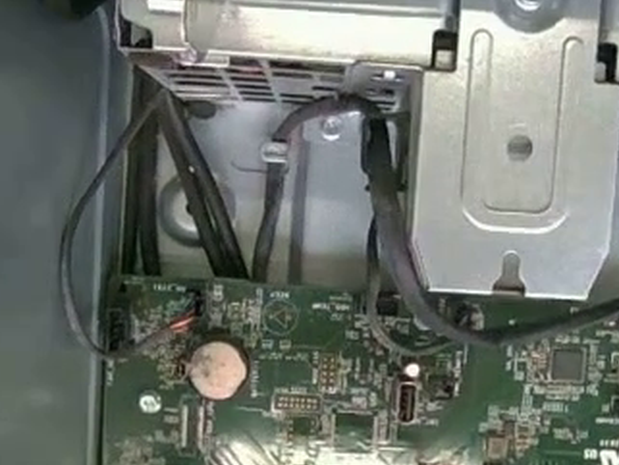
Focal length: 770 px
Let me know the depth of the point at x=456, y=39. Use inches. Leave out the unit.
7.4
How far off is the point at x=91, y=26 from whoever took this picture (inches)? Leave out the unit.
9.6
Give me the direct distance from the point at x=255, y=435 to the point at x=294, y=440. Use inches. Leave out the unit.
0.5
